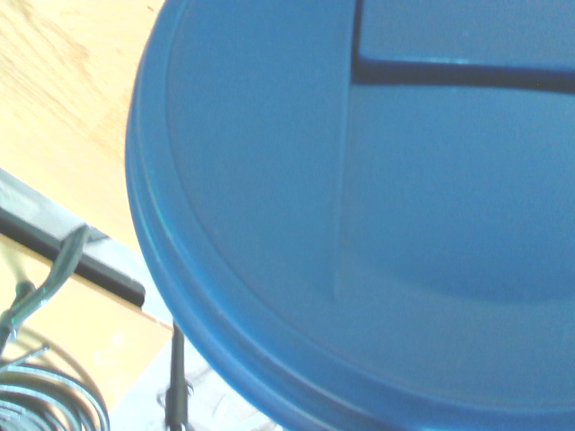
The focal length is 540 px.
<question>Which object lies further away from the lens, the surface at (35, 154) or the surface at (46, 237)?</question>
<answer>The surface at (46, 237).</answer>
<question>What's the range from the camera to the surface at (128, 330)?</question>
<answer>591mm.</answer>
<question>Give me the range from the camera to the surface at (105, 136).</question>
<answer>368mm.</answer>
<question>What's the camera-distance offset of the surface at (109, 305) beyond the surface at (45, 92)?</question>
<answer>224mm.</answer>
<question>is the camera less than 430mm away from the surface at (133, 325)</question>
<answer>No.</answer>
